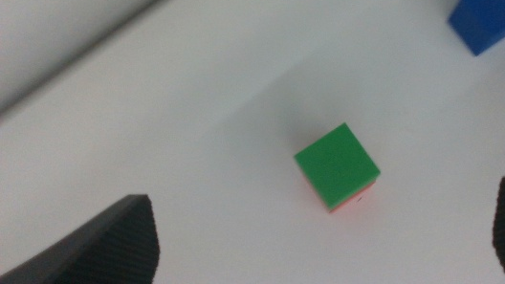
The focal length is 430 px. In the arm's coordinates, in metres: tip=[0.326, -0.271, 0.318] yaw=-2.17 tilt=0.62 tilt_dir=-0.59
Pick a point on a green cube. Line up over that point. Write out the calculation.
Green cube: at (340, 170)
Going straight down, the gripper lands at: (317, 226)
Offset right in the picture ~ 0.017 m
Offset up in the picture ~ 0.038 m
Picture right, in the arm's axes = (cos(yaw), sin(yaw)) = (cos(-2.17), sin(-2.17)) = (-0.564, -0.826)
Picture up, in the arm's axes = (-sin(yaw), cos(yaw)) = (0.826, -0.564)
Move = offset right * picture right + offset up * picture up = 0.017 * (-0.564, -0.826) + 0.038 * (0.826, -0.564) = (0.022, -0.035) m
Target = tip + move = (0.326, -0.271) + (0.022, -0.035) = (0.348, -0.306) m
Length of the move = sqrt(0.022**2 + (-0.035)**2) = 0.041 m
Lined up before moving (within 0.02 m)? 0.041 >= 0.02, so no
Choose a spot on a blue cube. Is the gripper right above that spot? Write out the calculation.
Blue cube: at (492, 10)
Going straight down, the gripper lands at: (317, 226)
Offset right in the picture ~ 0.171 m
Offset up in the picture ~ 0.194 m
Picture right, in the arm's axes = (cos(yaw), sin(yaw)) = (cos(-2.17), sin(-2.17)) = (-0.564, -0.826)
Picture up, in the arm's axes = (-sin(yaw), cos(yaw)) = (0.826, -0.564)
Move = offset right * picture right + offset up * picture up = 0.171 * (-0.564, -0.826) + 0.194 * (0.826, -0.564) = (0.064, -0.251) m
Target = tip + move = (0.326, -0.271) + (0.064, -0.251) = (0.390, -0.522) m
Length of the move = sqrt(0.064**2 + (-0.251)**2) = 0.259 m
Lined up (within 0.02 m)? 0.259 >= 0.02, so no
